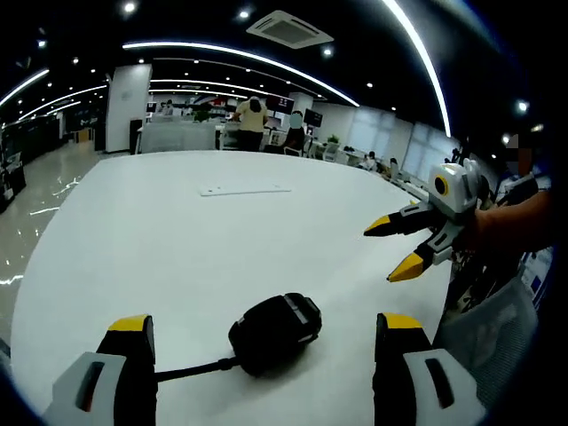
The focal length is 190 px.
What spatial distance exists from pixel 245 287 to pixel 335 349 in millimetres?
145

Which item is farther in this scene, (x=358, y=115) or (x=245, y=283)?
(x=358, y=115)

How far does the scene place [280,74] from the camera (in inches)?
172.62

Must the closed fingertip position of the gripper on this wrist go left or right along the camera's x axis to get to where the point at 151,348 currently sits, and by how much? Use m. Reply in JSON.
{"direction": "left", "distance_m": 0.066}

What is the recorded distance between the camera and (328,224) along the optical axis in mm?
450

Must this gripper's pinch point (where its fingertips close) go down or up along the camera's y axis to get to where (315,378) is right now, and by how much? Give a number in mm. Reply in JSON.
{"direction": "down", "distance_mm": 108}

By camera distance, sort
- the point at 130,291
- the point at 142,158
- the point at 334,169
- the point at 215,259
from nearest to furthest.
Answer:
1. the point at 130,291
2. the point at 215,259
3. the point at 142,158
4. the point at 334,169

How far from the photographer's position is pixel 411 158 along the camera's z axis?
14.074ft

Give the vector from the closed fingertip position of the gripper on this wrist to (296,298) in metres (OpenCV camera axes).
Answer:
(0.015, 0.006, 0.042)

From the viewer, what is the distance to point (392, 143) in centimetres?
468.8

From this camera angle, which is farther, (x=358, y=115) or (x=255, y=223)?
(x=358, y=115)

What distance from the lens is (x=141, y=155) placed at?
0.686 metres

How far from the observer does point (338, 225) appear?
45.8 centimetres

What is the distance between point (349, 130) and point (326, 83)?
208.0cm

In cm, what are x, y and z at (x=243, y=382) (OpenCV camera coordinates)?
(-3.2, 15.7, 13.9)

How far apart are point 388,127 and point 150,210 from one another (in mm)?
6612

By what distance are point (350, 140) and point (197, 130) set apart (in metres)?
6.309

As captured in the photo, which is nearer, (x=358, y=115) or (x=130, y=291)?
(x=130, y=291)

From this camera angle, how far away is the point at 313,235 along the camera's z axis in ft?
1.300

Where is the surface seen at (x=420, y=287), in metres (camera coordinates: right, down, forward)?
(0.312, 0.135, 0.302)

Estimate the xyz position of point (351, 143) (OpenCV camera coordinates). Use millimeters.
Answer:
(2682, -2929, 5883)

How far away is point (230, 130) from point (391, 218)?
138.06 inches

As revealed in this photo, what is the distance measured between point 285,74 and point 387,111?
345.6cm

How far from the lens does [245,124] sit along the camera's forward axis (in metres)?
2.953

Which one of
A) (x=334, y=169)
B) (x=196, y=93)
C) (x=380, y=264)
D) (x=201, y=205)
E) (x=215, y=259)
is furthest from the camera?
(x=196, y=93)

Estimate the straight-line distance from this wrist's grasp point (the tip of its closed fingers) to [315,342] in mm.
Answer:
122

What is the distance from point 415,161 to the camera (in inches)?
164.62
